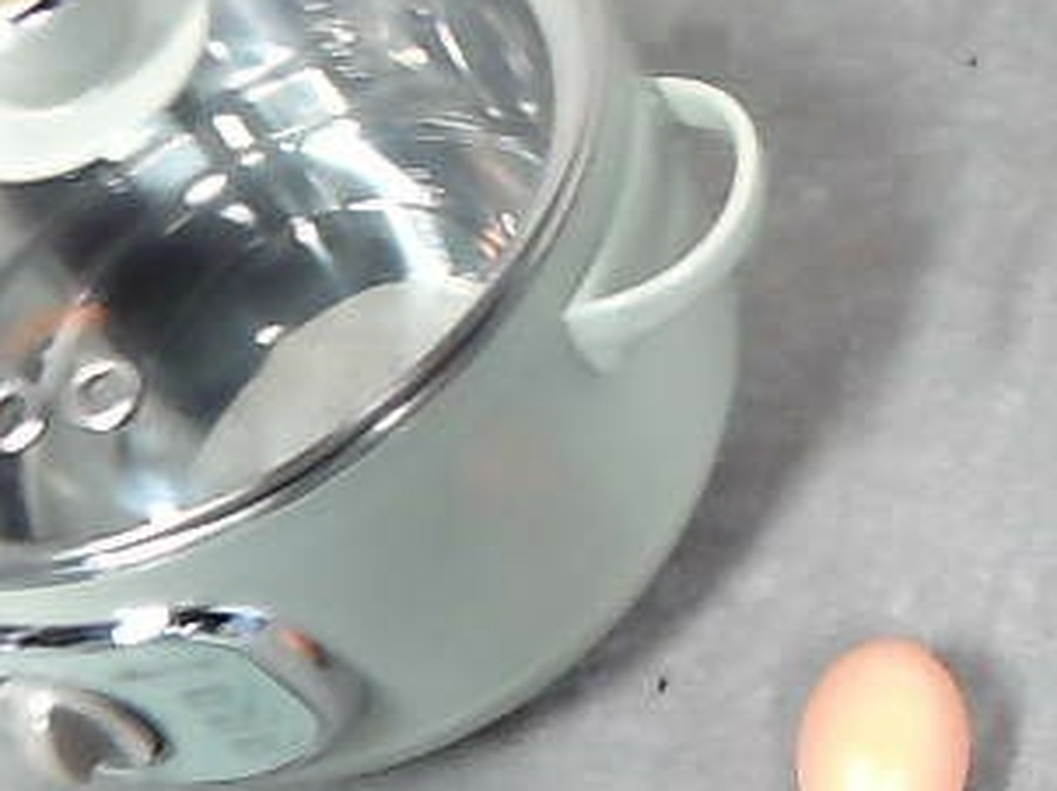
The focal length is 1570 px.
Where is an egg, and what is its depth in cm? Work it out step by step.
Location: (883, 750)
Edges: (799, 754), (971, 754)
Apparent span = 971 − 799 = 172 px
Actual span ≈ 4.2 cm
Depth = focal length × actual span / apparent span = 1570 × 4.2 / 172 = 38.3 cm
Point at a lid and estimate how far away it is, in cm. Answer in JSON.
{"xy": [208, 141], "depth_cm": 45.3}
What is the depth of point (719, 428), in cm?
43.5
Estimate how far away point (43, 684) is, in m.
0.363
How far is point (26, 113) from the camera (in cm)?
35.9
